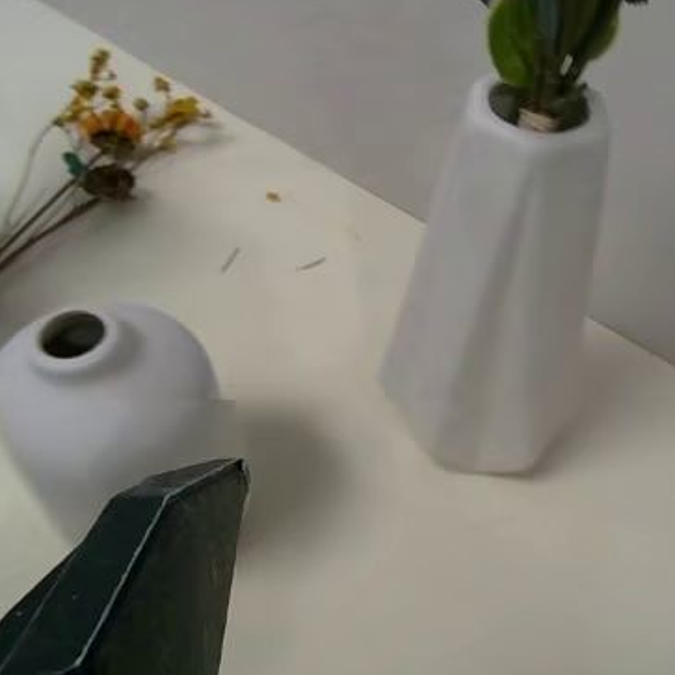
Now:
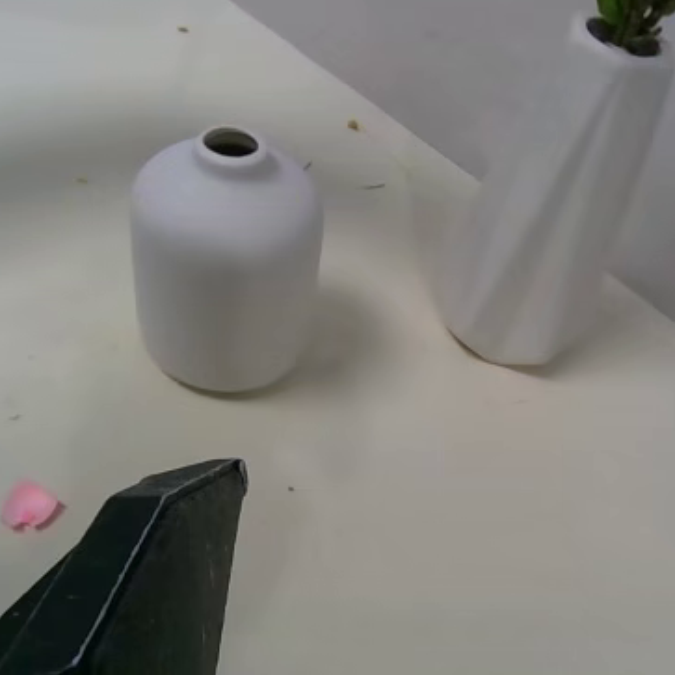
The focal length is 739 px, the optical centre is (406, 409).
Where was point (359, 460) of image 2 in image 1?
[320, 637]
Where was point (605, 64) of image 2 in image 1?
[516, 150]
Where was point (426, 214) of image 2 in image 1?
[380, 288]
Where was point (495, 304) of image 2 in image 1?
[455, 418]
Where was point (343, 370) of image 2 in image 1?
[294, 520]
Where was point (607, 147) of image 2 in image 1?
[544, 238]
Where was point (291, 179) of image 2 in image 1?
[159, 351]
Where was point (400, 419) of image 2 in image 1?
[365, 571]
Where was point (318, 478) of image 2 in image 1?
[273, 673]
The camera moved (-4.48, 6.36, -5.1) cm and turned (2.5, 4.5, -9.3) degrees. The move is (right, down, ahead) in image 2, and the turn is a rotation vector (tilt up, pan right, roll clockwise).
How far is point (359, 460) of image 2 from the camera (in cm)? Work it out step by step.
Same point in image 1: (320, 637)
Lens distortion: small
Without the rotation = (320, 637) rotated by (-2.5, -4.5, 9.3) degrees = (219, 654)
Parallax in y = 654 - 460 = 194 px
Pixels from centre = 654 - 409 = 245 px
Depth = (focal length * move down - pixels from centre * move ahead) / parallax = (739 * 6.36 - 245 * (-5.1)) / 194 = (4700.04 - (-1249.5)) / 194 = 5949.54 / 194 = 30.7 cm
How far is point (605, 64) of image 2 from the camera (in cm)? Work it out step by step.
Same point in image 1: (516, 150)
Lens distortion: small
Without the rotation = (516, 150) rotated by (-2.5, -4.5, 9.3) degrees = (493, 204)
Parallax in y = 204 - 64 = 140 px
Pixels from centre = 204 - 409 = -205 px
Depth = (focal length * move down - pixels from centre * move ahead) / parallax = (739 * 6.36 - (-205) * (-5.1)) / 140 = (4700.04 - 1045.5) / 140 = 3654.54 / 140 = 26.1 cm
